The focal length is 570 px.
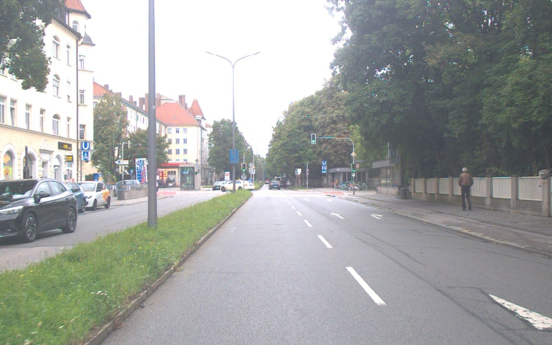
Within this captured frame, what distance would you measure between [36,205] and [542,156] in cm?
2024

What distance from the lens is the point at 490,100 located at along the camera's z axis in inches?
887

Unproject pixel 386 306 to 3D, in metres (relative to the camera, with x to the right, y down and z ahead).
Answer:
(1.34, 1.55, 6.88)

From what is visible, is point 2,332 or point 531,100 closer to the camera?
point 2,332

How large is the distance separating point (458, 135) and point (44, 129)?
1494 inches

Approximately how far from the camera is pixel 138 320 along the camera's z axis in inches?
241

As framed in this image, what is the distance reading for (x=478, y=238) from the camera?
1636cm

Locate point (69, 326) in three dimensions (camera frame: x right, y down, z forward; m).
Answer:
(-1.71, 1.22, 4.73)

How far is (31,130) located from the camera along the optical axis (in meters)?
47.9

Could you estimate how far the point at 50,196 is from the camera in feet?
51.9

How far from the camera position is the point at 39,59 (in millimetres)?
24279

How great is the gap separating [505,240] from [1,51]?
62.5 feet

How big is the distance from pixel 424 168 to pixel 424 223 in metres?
17.0

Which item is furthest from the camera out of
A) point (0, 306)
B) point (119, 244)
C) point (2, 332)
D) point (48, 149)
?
point (48, 149)

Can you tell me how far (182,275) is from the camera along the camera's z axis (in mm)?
8958

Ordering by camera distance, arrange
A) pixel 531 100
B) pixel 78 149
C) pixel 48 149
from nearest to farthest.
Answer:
pixel 531 100, pixel 48 149, pixel 78 149

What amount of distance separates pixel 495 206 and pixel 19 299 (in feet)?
79.4

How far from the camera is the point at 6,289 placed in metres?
5.45

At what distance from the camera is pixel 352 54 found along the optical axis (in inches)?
1212

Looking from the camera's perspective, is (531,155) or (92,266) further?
(531,155)

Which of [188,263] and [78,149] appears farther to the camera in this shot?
[78,149]

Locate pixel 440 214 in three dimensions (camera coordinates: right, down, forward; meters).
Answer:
(7.27, 1.77, 25.01)

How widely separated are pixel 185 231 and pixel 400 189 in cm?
3239
